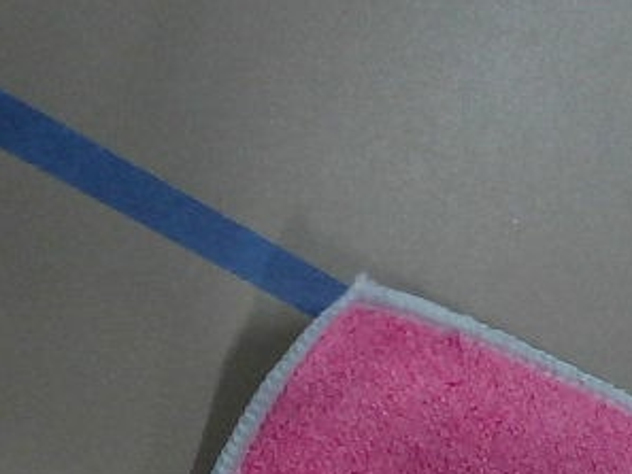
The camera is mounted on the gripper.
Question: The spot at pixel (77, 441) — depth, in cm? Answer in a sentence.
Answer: It's roughly 19.7 cm from the lens.

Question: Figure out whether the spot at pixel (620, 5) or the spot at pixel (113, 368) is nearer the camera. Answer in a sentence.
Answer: The spot at pixel (113, 368) is the nearer one.

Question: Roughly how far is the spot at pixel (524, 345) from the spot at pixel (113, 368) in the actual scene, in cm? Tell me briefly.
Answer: Around 9.7 cm.

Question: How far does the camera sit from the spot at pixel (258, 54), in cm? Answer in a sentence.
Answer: The depth is 21.8 cm.

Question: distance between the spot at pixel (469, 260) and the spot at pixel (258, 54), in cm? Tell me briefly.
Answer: Best guess: 6.8 cm.

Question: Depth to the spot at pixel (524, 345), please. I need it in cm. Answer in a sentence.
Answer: The camera is 23.3 cm from the spot at pixel (524, 345).

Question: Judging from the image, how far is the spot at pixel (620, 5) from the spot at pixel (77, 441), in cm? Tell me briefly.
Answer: Straight line: 17.1 cm.

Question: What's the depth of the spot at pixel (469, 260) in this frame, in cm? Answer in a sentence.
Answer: Its depth is about 23.4 cm.

